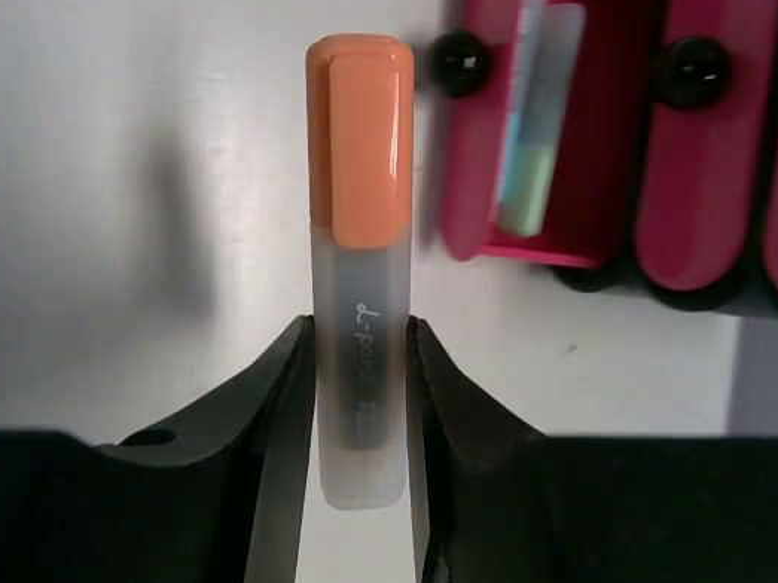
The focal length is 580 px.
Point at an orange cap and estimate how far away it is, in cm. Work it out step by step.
Location: (359, 72)
Edge pixels: (359, 34), (359, 249)
Size in the image = 249 - 34 = 215 px
Actual size ≈ 4.4 cm
Depth = focal length * actual size / size in the image = 580 * 4.4 / 215 = 11.9 cm
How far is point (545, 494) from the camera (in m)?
0.03
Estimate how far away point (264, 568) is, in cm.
8.1
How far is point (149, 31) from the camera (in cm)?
22.7
